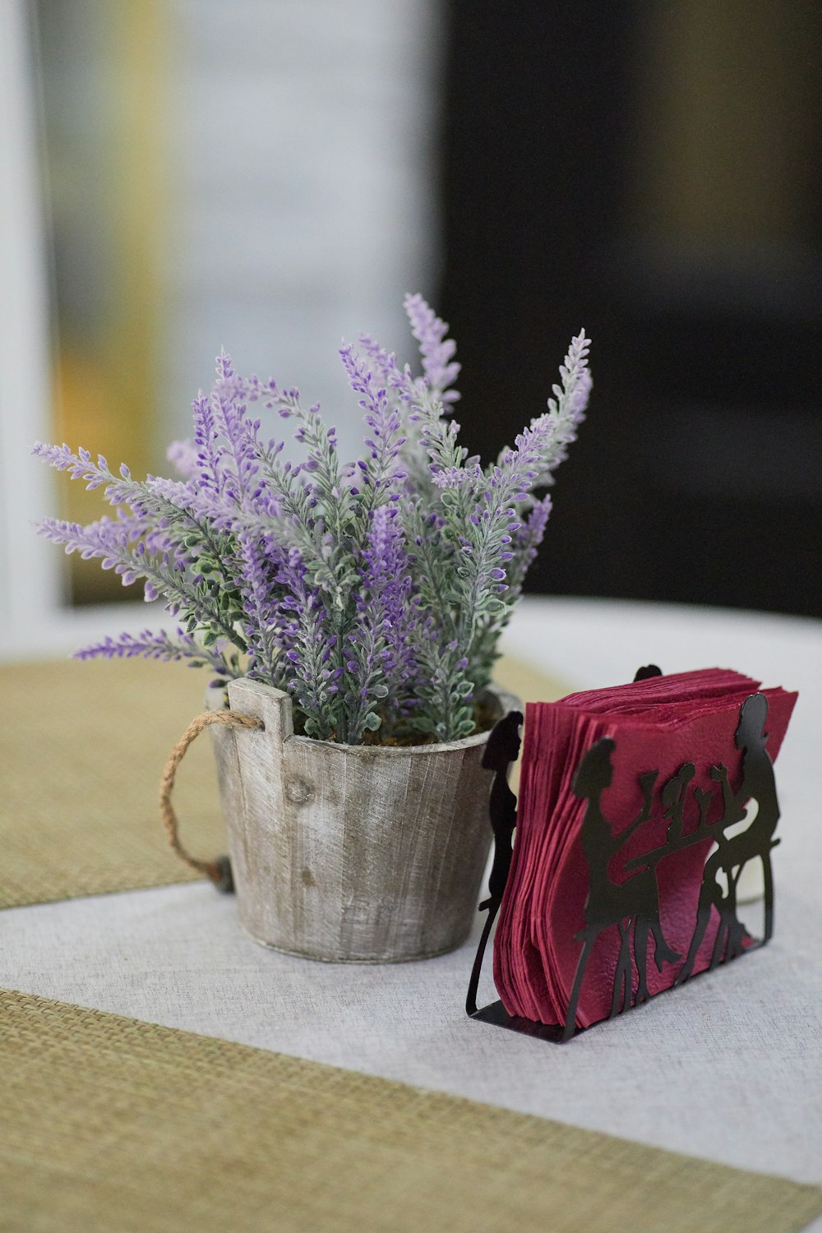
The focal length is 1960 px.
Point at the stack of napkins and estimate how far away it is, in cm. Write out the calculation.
Pixel: (595, 826)
Edges: (533, 1018), (699, 671)
Size in the image = √((699 - 533)² + (1018 - 671)²) = 385 px
Physical size ≈ 14.3 cm
Distance from the camera = focal length · physical size / size in the image = 1960 · 14.3 / 385 = 72.8 cm
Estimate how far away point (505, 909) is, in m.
0.736
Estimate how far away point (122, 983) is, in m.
0.765
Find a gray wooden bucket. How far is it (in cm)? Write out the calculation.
Pixel: (350, 836)
Edges: (217, 764), (476, 900)
Size in the image = √((476 - 217)² + (900 - 764)²) = 293 px
Physical size ≈ 11.5 cm
Distance from the camera = focal length · physical size / size in the image = 1960 · 11.5 / 293 = 76.9 cm
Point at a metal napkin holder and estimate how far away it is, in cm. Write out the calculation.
Pixel: (644, 865)
Edges: (466, 998), (773, 768)
Size in the image = √((773 - 466)² + (998 - 768)²) = 384 px
Physical size ≈ 14.5 cm
Distance from the camera = focal length · physical size / size in the image = 1960 · 14.5 / 384 = 74.0 cm
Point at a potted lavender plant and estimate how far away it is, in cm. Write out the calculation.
Pixel: (339, 636)
Edges: (344, 350), (354, 957)
Size in the image = √((354 - 344)² + (957 - 350)²) = 607 px
Physical size ≈ 23.7 cm
Distance from the camera = focal length · physical size / size in the image = 1960 · 23.7 / 607 = 76.5 cm
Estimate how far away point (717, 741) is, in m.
0.752
